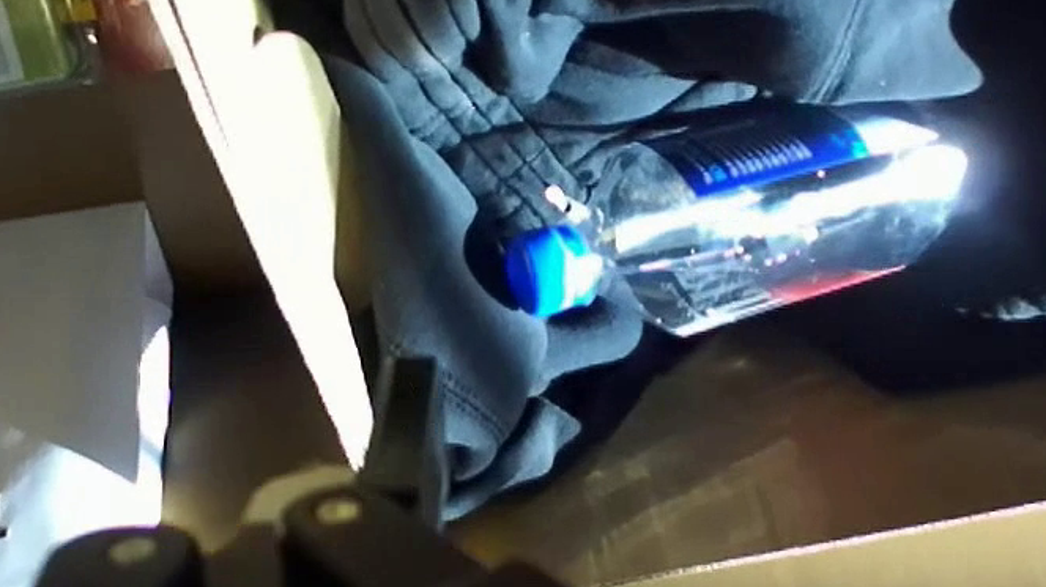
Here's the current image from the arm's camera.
If this photo were flipped upside down, would the blue cap at 548,258 appear below the blue label at 780,140? Format: JSON
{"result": "no"}
From the camera's view, the space between the blue cap at 548,258 and the blue label at 780,140 lies on which side of the blue label at 780,140, left or right? Format: JSON
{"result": "left"}
To get rid of the blue label at 780,140 with a single half-width crop, which side should I cut away, right or left? Format: JSON
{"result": "right"}
